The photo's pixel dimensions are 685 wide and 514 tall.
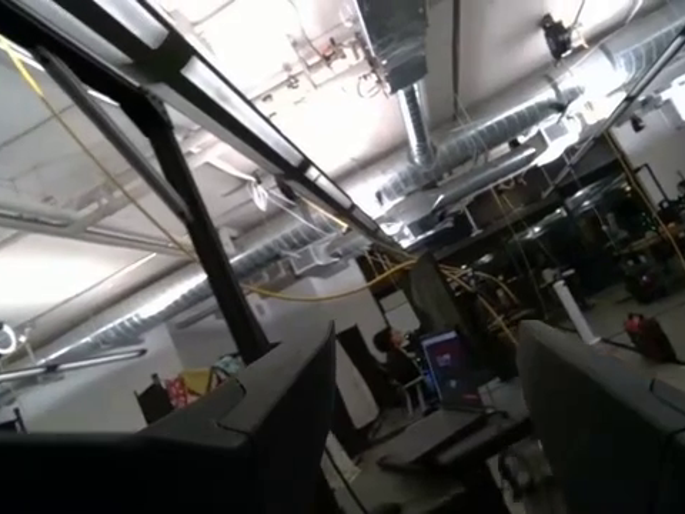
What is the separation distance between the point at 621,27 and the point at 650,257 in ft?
7.927

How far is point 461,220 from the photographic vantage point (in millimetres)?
5706

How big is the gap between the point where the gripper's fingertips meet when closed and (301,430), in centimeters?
4.1

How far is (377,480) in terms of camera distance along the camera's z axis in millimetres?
1492

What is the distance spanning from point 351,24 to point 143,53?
1.674m

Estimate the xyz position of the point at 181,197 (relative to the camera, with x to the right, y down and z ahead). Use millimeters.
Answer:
(-263, -98, 795)

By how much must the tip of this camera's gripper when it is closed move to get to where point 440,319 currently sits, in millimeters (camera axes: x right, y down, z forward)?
(280, 171, 1293)

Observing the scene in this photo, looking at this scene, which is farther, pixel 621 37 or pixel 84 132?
pixel 621 37

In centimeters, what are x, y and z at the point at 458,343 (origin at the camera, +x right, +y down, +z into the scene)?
(34.7, 25.7, 135.1)

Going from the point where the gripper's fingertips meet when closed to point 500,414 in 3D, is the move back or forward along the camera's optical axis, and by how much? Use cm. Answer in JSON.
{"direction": "forward", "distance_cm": 114.2}

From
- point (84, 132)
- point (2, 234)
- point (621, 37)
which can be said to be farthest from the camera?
point (621, 37)

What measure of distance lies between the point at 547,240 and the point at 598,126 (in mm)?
1396

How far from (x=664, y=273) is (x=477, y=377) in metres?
4.613

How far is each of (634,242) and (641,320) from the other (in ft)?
4.869

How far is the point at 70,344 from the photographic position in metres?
5.037

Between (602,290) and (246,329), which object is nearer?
(246,329)

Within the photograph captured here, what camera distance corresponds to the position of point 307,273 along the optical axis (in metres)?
5.800

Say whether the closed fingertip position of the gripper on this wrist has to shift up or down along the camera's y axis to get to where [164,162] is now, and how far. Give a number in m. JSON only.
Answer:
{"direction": "up", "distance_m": 0.178}

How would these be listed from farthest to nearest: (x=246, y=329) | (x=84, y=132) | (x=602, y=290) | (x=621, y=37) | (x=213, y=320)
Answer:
(x=213, y=320) → (x=602, y=290) → (x=621, y=37) → (x=84, y=132) → (x=246, y=329)

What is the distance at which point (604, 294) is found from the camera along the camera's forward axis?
4.929 m

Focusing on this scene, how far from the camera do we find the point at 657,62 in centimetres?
411.0

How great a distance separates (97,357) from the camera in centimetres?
512.4

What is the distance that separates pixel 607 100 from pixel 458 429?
477.6 centimetres

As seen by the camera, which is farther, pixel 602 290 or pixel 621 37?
pixel 602 290

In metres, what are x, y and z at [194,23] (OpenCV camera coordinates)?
(-0.722, -1.152, 2.360)

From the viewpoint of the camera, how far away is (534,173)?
5465 mm

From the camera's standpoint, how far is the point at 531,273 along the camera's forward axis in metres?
5.281
